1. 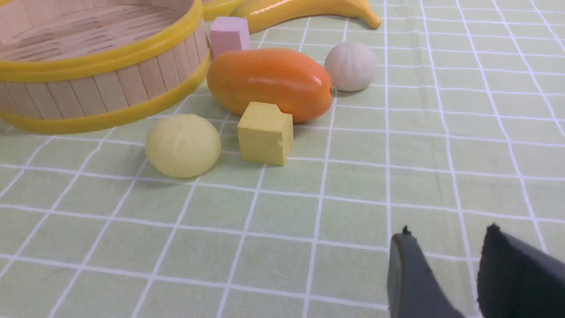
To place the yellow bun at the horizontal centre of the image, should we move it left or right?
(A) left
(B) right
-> B
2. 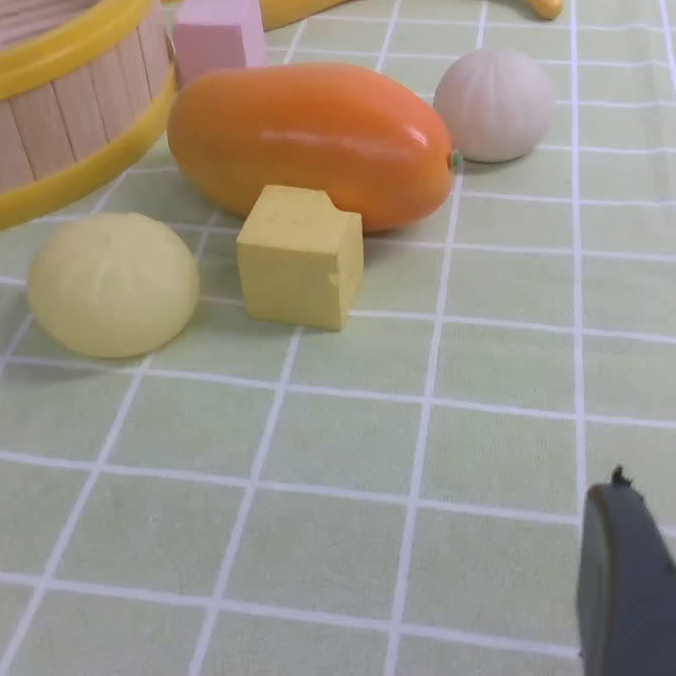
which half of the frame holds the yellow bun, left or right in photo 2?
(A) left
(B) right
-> A
